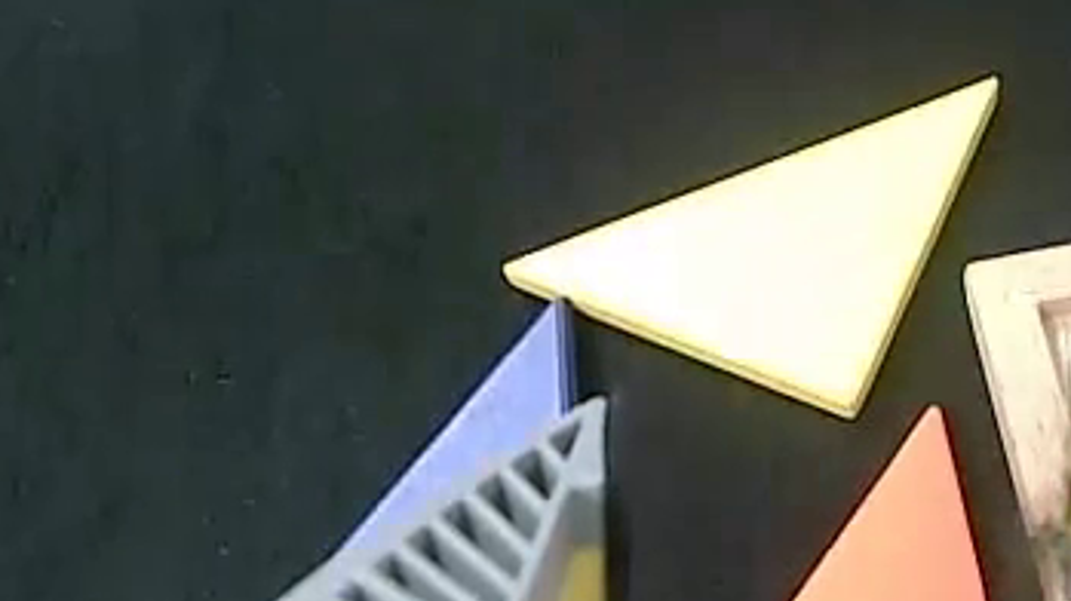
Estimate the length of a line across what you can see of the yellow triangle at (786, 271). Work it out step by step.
Actual size ~ 4.7 cm
Edges: (749, 173), (842, 416)
Size in pixels = sqrt((842 - 749)**2 + (416 - 173)**2) = 260 px
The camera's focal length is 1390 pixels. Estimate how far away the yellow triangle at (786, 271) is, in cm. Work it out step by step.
Depth = focal length * actual size / size in pixels = 1390 * 4.7 / 260 = 25.1 cm
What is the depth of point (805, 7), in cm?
26.7
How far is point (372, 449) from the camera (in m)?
0.241
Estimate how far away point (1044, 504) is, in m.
0.214
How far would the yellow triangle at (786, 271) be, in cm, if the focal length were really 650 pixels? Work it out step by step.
Depth = focal length * actual size / size in pixels = 650 * 4.7 / 260 = 11.8 cm
